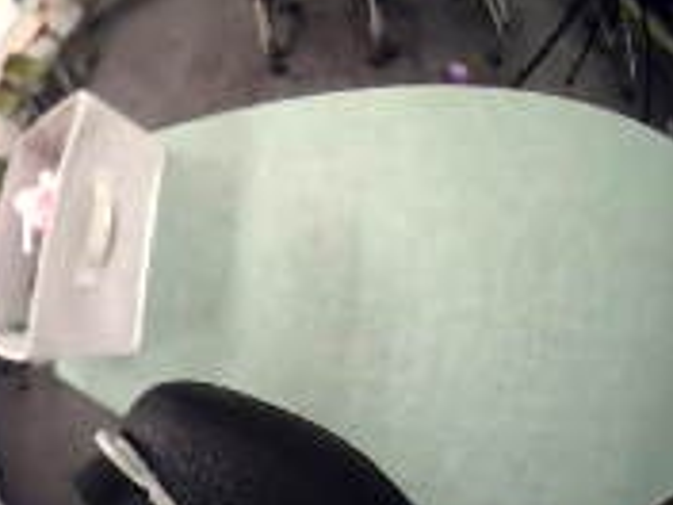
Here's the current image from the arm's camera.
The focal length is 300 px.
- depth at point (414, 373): 28.5 centimeters
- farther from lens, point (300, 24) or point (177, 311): point (300, 24)
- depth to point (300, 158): 35.1 centimeters
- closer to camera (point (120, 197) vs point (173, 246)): point (120, 197)
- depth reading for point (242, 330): 30.9 centimeters
